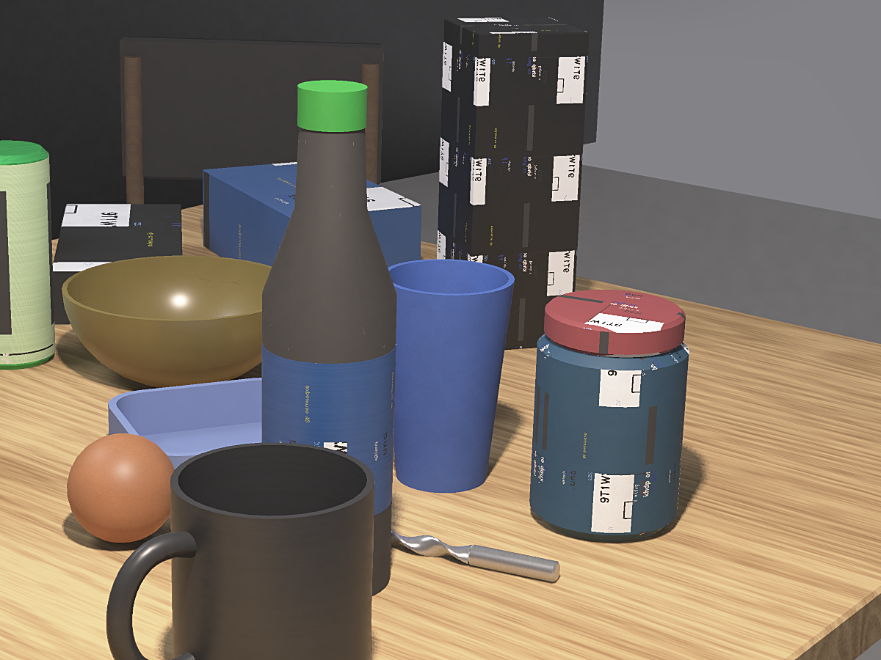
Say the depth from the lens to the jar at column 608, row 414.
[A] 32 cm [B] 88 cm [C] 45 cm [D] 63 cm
[B] 88 cm
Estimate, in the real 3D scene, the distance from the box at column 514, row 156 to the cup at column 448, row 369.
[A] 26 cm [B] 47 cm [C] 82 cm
[A] 26 cm
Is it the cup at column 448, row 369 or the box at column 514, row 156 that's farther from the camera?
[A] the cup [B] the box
[B] the box
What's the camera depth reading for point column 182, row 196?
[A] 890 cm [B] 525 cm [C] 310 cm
[B] 525 cm
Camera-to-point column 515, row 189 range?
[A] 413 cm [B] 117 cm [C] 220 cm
[B] 117 cm
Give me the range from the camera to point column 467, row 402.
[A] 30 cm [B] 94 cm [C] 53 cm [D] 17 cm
[B] 94 cm
